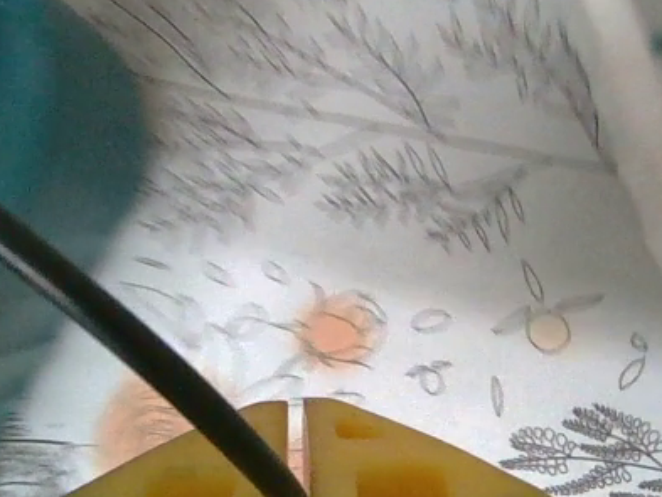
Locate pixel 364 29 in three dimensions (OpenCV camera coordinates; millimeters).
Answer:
(8, -55, 161)

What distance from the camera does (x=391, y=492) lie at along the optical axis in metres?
0.075

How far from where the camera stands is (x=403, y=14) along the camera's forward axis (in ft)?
0.522

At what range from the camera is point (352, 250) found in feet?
0.528

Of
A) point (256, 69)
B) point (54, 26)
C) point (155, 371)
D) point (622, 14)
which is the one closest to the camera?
point (155, 371)

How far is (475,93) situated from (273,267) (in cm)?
6.4

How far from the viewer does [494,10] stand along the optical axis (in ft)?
0.505

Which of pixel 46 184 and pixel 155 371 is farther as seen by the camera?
pixel 46 184

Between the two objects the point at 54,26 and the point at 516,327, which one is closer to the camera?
the point at 54,26

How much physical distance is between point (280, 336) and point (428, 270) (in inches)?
1.57

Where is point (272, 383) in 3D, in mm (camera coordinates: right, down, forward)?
(-15, 33, 165)

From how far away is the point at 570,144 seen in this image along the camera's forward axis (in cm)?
15.0

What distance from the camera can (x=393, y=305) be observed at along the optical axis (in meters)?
0.159

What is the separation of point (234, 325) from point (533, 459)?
7.5 cm

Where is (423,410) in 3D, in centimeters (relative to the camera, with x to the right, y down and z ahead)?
(2.1, 3.7, 15.7)

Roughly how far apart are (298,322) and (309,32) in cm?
7.4

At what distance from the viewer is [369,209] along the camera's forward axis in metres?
0.160

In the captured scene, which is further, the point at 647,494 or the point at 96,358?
the point at 96,358

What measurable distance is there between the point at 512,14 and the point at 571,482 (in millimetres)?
106

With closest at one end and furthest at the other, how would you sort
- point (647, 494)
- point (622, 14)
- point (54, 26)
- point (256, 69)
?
1. point (622, 14)
2. point (54, 26)
3. point (647, 494)
4. point (256, 69)

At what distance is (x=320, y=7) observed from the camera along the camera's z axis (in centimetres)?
16.5

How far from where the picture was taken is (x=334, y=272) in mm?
162

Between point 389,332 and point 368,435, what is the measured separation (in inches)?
3.05
